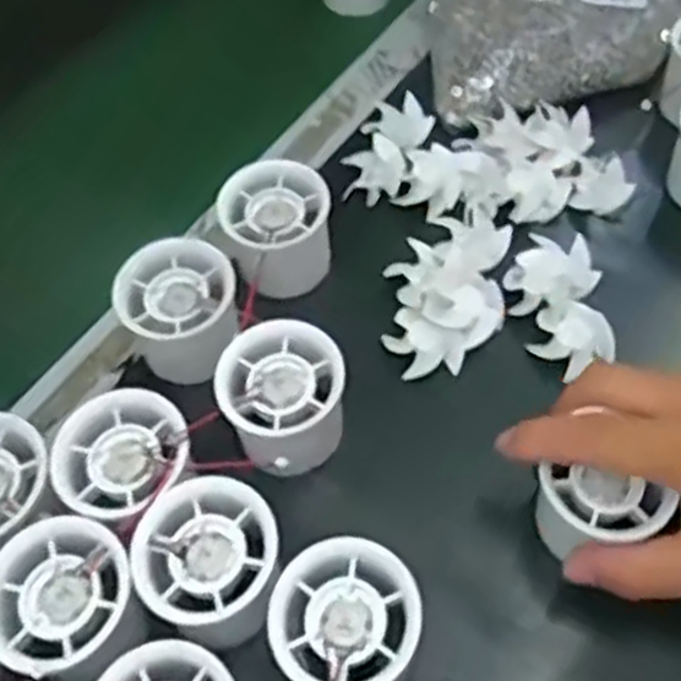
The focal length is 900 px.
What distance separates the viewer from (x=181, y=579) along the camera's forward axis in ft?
1.240

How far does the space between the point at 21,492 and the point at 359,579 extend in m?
0.150

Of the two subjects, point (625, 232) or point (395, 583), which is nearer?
point (395, 583)

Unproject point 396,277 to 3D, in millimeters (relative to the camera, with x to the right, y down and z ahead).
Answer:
(30, -34, 482)

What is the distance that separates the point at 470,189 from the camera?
0.499 meters

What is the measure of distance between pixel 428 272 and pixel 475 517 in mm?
127

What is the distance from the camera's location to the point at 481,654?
39.3 cm

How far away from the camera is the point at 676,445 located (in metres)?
0.359

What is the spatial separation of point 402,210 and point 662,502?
0.219 meters

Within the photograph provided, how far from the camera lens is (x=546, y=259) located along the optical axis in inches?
18.56

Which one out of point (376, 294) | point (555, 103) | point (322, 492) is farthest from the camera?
point (555, 103)

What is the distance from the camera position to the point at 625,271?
0.488 metres

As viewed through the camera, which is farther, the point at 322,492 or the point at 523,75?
the point at 523,75

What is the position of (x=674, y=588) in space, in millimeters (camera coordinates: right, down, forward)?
(133, 97, 367)

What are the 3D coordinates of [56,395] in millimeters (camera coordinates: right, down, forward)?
(-143, 26, 476)

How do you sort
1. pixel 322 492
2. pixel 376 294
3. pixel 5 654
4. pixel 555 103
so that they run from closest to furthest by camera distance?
1. pixel 5 654
2. pixel 322 492
3. pixel 376 294
4. pixel 555 103

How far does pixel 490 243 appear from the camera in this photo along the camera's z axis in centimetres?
48.8

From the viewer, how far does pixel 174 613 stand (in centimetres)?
36.9

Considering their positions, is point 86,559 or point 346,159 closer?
point 86,559

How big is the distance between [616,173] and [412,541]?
0.782 feet

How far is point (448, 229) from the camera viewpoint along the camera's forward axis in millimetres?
498

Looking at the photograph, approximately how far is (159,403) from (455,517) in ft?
0.505

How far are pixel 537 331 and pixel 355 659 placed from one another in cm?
18.5
